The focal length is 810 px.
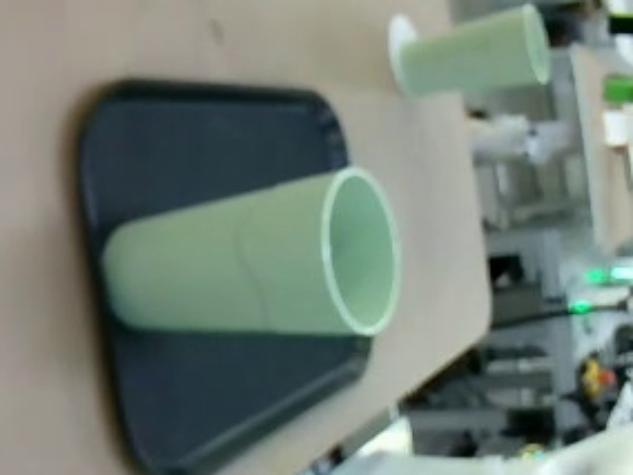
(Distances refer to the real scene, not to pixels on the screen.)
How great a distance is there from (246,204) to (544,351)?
2264 mm

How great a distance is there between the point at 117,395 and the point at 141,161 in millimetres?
151

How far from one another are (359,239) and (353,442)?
0.649 m

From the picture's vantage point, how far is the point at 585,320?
2191 millimetres

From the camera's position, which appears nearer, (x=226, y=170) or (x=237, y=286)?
(x=237, y=286)

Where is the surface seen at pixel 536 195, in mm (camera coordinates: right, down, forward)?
(893, -175, 3229)

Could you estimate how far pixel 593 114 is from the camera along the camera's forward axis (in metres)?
2.117

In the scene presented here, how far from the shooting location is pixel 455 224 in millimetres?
1025

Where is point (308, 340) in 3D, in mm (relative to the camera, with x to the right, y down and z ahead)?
(-6, 85, 673)

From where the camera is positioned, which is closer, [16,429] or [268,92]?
[16,429]

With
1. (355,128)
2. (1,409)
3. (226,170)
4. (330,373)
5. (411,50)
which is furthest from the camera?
(411,50)

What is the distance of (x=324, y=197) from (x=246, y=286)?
2.46 inches

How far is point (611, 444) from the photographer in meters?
0.870

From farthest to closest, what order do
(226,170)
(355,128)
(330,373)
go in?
(355,128) > (330,373) > (226,170)

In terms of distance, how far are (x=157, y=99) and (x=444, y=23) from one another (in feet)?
2.138

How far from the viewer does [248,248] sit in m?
0.406

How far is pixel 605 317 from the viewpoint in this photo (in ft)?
7.308

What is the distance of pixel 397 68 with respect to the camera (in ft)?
2.984

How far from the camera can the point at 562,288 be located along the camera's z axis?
2.266m

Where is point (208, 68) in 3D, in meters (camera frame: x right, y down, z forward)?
(-0.080, -0.126, 0.592)

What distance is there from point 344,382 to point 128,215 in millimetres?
280

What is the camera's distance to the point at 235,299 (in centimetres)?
42.1

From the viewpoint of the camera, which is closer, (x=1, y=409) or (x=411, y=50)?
(x=1, y=409)
